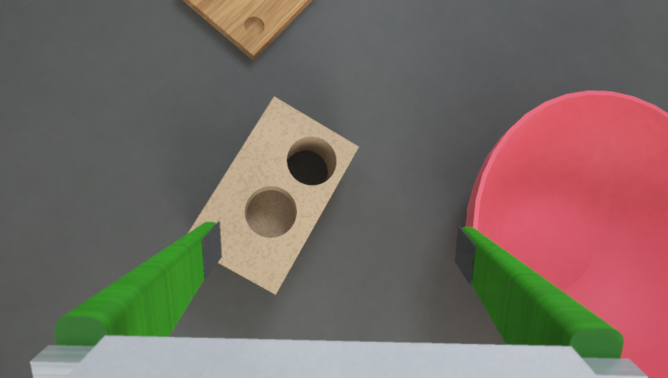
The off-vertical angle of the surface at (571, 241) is 90°.
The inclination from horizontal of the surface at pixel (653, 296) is 52°.
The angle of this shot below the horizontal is 78°.
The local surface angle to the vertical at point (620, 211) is 53°.
